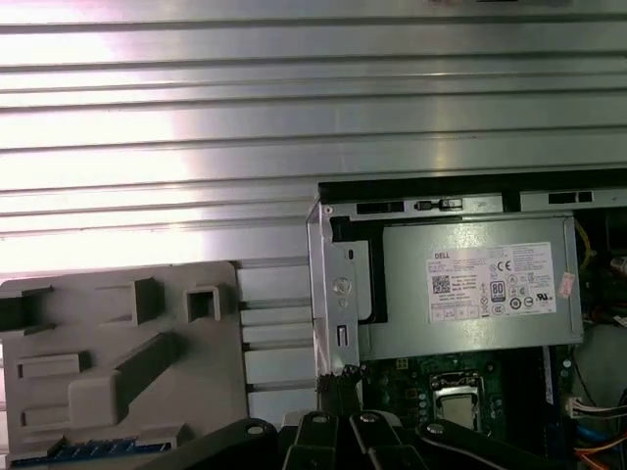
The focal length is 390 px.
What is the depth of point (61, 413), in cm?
34.7
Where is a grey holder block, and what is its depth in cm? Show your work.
Location: (147, 291)
Edges: (131, 282), (133, 326)
Size in the image = √((133 − 131)² + (326 − 282)²) = 44 px
Real size ≈ 3.7 cm
Depth = focal length × real size / size in the image = 390 × 3.7 / 44 = 32.8 cm
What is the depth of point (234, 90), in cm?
37.8
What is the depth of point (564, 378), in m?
0.370
